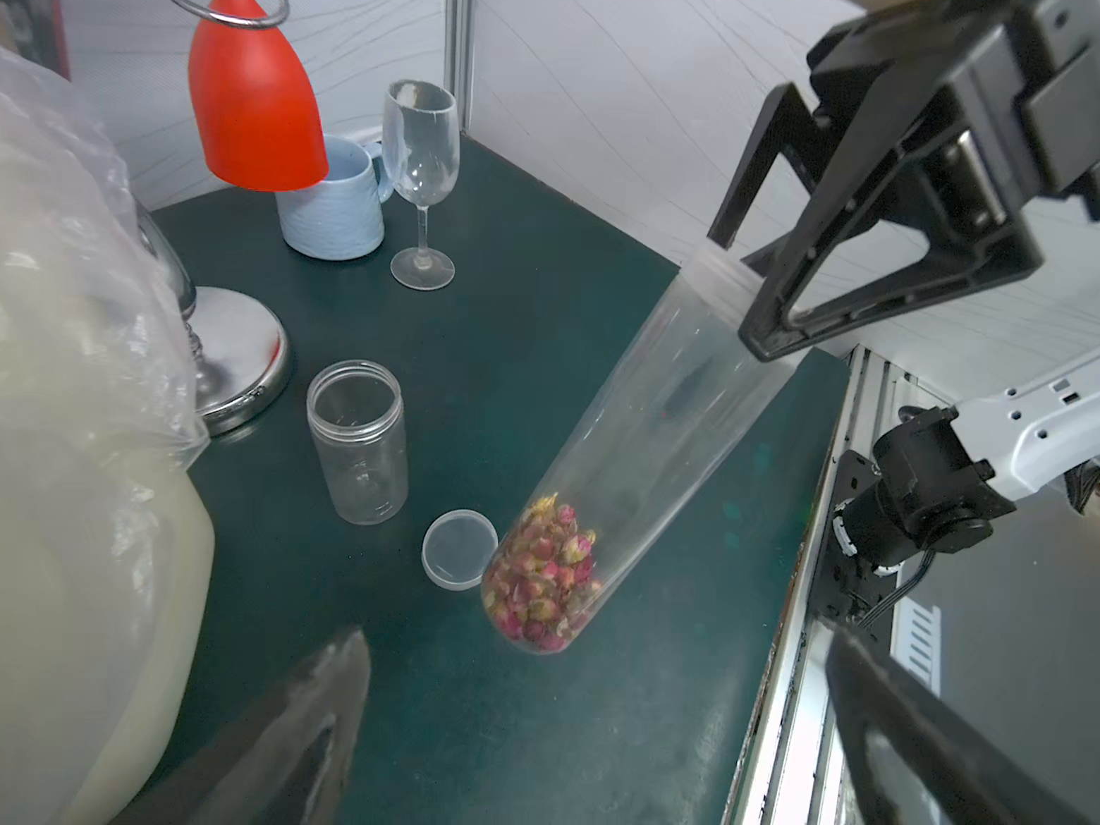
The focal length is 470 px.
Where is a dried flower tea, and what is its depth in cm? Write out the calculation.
Pixel: (546, 579)
Opposite edges: (500, 543), (582, 603)
Apparent span = √((582 − 500)² + (603 − 543)²) = 102 px
Real span ≈ 4.8 cm
Distance = focal length × real span / apparent span = 470 × 4.8 / 102 = 22.1 cm
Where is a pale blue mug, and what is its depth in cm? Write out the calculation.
Pixel: (329, 206)
Opposite edges: (322, 260), (342, 136)
Apparent span = √((342 − 322)² + (260 − 136)²) = 126 px
Real span ≈ 12.7 cm
Distance = focal length × real span / apparent span = 470 × 12.7 / 126 = 47.4 cm
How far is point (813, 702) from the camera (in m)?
0.363
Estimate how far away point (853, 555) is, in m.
0.443
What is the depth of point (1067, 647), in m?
0.453
